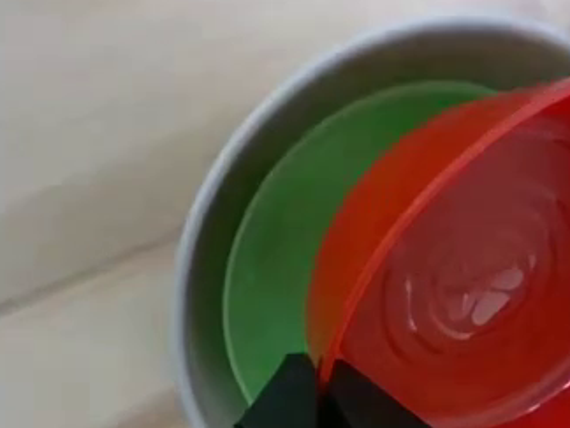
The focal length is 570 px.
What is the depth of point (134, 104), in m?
0.192
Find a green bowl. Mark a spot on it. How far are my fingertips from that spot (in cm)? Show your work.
Where the fingertips would meet: at (316, 381), depth ≈ 11.0 cm
Green bowl: at (255, 310), depth ≈ 15.7 cm
Ahead = object depth − fingertip depth = 15.7 − 11.0 = 4.7 cm
Right of the fingertips ≈ -1.2 cm
Down from the fingertips ≈ -1.1 cm
Straight-line distance = √(ahead² + right² + down²) = √(4.7² + (-1.2)² + (-1.1)²) = 5.0 cm
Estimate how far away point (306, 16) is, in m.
0.198
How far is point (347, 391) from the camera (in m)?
0.089
